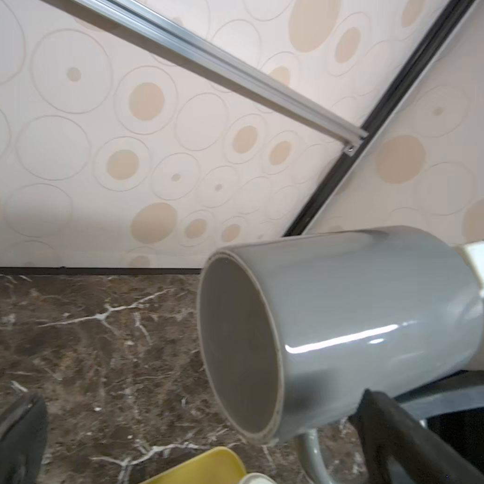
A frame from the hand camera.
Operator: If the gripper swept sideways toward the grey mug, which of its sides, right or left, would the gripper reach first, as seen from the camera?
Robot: left
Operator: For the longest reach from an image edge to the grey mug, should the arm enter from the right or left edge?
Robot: left
